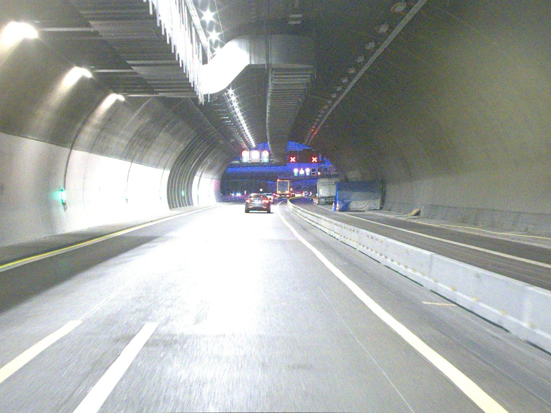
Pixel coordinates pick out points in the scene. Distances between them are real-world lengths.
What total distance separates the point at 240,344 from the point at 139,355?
1262 millimetres

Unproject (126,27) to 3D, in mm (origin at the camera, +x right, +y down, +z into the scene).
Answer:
(-3316, -3969, 26177)

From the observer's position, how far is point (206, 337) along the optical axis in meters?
12.7

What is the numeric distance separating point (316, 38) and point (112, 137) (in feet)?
30.6

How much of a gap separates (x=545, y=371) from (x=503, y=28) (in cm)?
2588

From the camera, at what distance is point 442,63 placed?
4597 cm

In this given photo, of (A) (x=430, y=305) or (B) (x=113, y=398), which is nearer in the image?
(B) (x=113, y=398)

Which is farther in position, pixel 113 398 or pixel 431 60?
pixel 431 60

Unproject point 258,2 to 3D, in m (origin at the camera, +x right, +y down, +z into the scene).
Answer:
(-0.58, -6.84, 39.71)

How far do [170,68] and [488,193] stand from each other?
22931mm

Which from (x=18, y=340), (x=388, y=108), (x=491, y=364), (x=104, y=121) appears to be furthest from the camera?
(x=388, y=108)

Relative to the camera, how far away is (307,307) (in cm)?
1588

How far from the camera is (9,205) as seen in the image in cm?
3132

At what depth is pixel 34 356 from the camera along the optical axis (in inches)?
427

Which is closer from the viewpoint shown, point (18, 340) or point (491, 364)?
point (491, 364)

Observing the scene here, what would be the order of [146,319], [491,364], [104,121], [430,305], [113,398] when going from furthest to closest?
1. [104,121]
2. [430,305]
3. [146,319]
4. [491,364]
5. [113,398]

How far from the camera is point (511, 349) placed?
11.8 metres

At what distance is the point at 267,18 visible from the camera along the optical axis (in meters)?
43.7

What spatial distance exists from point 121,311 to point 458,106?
38.1 meters

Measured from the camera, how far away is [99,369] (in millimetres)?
10277

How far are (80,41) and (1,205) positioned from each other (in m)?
5.07

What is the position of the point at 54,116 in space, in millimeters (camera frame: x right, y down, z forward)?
(-6536, -2649, 34857)

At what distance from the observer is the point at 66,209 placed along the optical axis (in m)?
40.2
